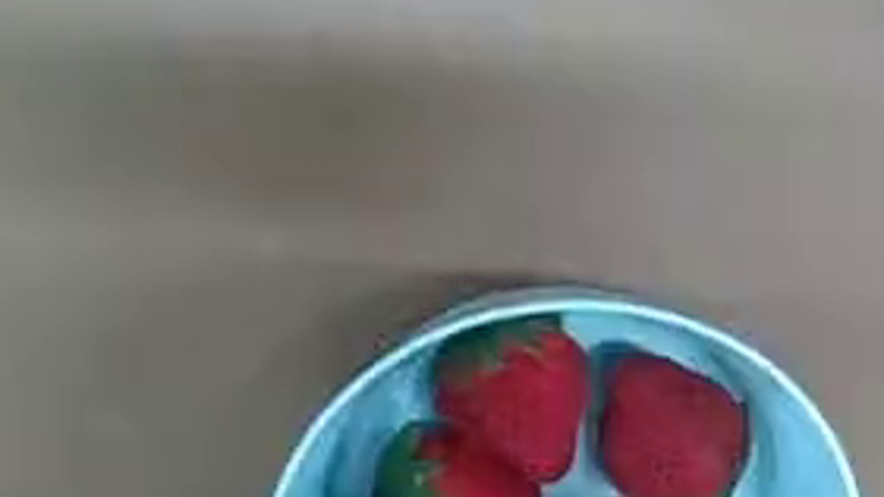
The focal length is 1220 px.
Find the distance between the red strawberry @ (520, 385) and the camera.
23.5 centimeters
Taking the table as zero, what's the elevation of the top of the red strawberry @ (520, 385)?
3.9 centimeters
